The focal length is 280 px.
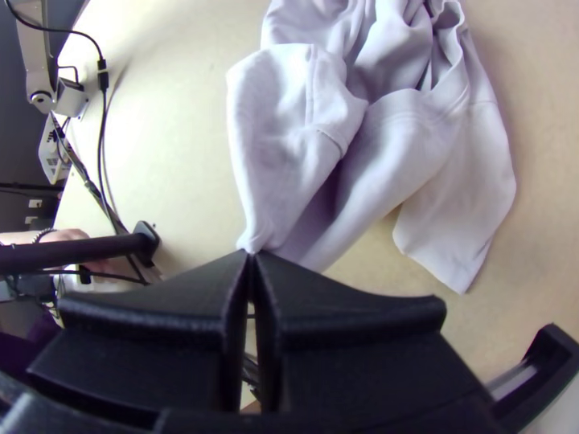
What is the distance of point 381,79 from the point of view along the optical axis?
203 mm

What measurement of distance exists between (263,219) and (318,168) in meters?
0.03

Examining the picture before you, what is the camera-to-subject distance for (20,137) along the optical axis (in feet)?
3.30

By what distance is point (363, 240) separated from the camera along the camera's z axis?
0.26 meters

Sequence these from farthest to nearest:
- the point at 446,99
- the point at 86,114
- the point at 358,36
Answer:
the point at 86,114 > the point at 358,36 > the point at 446,99

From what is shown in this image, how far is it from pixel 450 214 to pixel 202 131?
0.28 m

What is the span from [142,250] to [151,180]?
0.317 ft

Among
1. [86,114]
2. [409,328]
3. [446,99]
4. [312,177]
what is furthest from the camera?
[86,114]

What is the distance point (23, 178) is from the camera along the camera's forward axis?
3.692ft

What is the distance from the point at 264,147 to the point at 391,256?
0.601 feet

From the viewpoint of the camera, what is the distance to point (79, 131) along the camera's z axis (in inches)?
15.54

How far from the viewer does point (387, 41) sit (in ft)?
0.62

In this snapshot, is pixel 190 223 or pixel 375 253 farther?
pixel 190 223

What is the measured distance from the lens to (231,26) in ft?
0.93

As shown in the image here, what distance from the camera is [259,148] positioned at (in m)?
0.12

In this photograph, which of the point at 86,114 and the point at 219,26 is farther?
the point at 86,114

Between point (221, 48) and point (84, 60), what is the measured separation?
384mm

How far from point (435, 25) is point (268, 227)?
0.837ft

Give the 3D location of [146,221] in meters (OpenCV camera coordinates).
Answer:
(-0.192, 0.010, 0.339)

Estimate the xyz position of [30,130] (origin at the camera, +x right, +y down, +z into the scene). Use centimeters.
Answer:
(-155.1, -47.5, 104.9)

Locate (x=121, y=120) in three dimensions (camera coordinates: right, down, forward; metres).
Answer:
(-0.259, -0.146, 0.351)

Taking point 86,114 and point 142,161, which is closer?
point 142,161

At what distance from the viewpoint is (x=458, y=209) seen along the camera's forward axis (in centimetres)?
22.5
